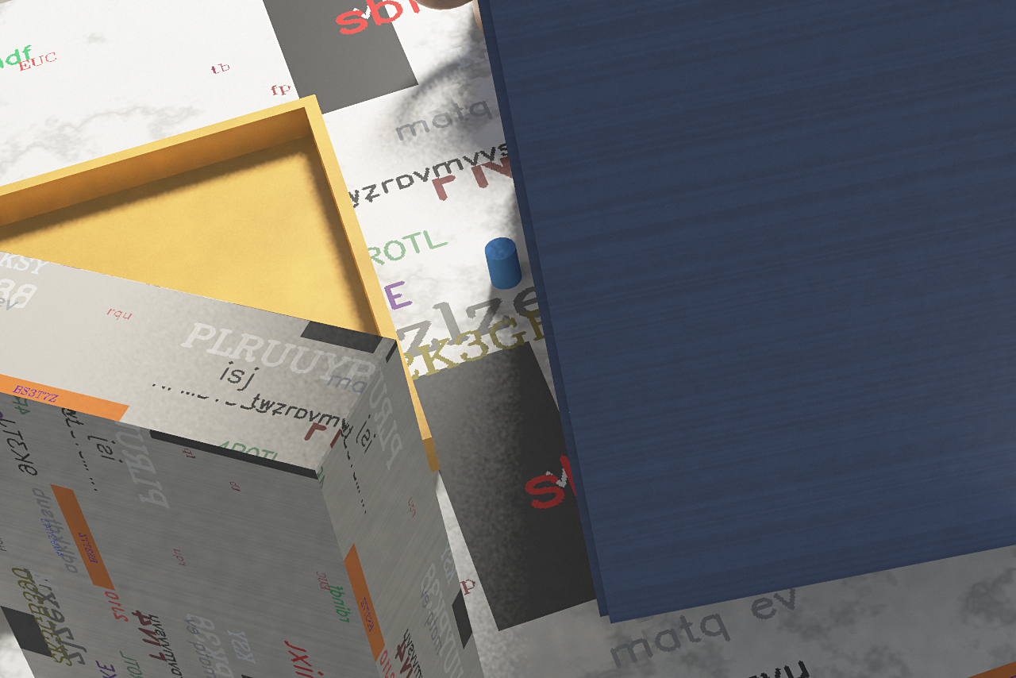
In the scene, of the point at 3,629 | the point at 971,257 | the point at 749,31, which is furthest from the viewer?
the point at 3,629

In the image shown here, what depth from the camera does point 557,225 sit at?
0.845 m

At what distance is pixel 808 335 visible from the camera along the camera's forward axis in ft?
2.950

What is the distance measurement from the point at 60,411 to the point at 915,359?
0.303 m

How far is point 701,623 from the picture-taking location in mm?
996

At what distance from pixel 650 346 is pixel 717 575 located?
135 millimetres

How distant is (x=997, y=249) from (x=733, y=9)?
152mm

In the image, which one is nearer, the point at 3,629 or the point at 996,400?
the point at 996,400

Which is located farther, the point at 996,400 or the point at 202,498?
the point at 996,400

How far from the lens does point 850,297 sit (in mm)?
888

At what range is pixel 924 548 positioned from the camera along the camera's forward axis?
3.263 ft

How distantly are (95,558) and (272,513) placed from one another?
0.330 feet

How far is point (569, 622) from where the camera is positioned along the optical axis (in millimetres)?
1006

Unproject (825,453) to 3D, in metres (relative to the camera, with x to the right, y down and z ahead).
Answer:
(0.117, 0.042, 0.946)

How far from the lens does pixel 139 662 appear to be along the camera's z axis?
941 millimetres

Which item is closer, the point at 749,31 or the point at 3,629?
the point at 749,31

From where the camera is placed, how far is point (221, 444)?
2.657 feet

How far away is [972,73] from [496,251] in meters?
0.344

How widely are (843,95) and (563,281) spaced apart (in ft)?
0.377

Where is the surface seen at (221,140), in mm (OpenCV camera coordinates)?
(-135, -94, 1209)

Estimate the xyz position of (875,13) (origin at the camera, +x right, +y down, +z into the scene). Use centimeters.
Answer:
(11.5, -10.1, 79.8)

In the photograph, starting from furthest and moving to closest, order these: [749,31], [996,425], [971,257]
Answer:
[996,425] > [971,257] > [749,31]

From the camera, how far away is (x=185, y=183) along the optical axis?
1.210 m
